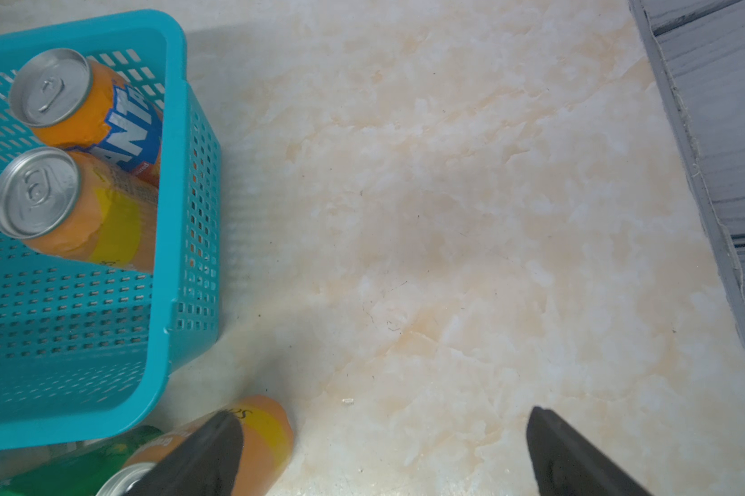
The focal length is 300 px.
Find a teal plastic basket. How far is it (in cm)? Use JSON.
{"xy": [72, 347], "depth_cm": 27.6}
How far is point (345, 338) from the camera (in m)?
0.259
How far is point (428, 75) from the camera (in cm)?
30.5
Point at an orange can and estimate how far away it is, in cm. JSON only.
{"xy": [65, 202], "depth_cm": 17.8}
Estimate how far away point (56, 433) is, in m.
0.164
